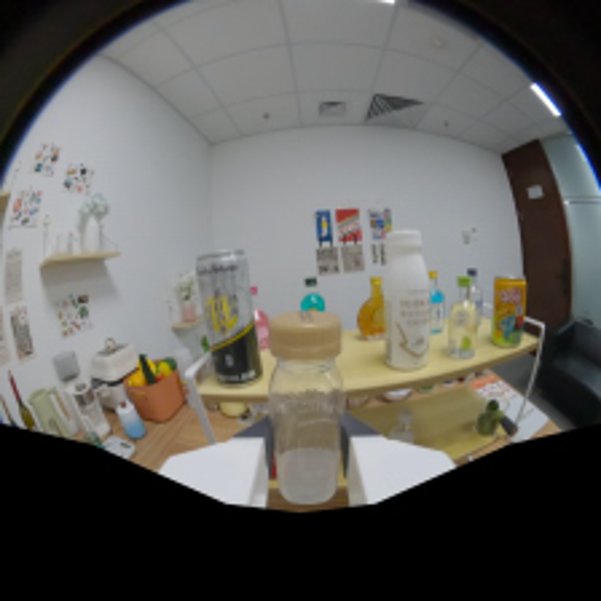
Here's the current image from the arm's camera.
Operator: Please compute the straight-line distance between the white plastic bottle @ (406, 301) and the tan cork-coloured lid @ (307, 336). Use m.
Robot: 0.160 m or so.
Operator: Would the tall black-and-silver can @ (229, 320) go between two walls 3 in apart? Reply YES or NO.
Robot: YES
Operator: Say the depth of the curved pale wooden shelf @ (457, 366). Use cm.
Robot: It's about 21.1 cm away.
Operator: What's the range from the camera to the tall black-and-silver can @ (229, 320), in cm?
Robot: Roughly 22.2 cm.
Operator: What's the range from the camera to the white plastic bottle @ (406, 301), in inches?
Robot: Approximately 8.5 in.
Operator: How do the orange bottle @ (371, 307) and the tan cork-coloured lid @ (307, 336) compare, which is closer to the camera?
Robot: Pretty sure it's the tan cork-coloured lid.
